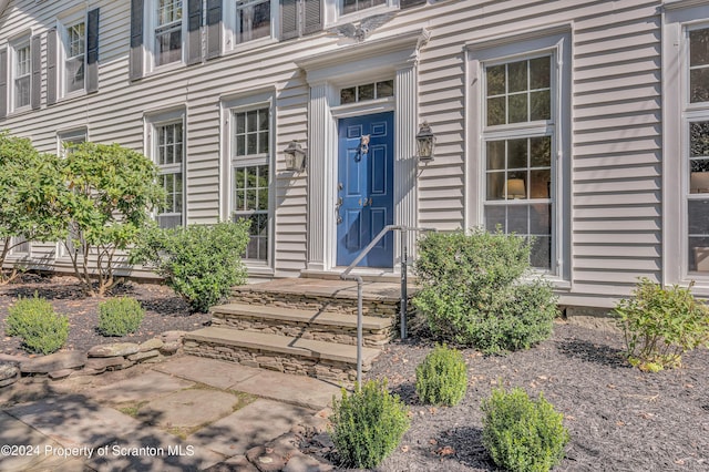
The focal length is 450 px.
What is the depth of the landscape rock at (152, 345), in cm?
466.2
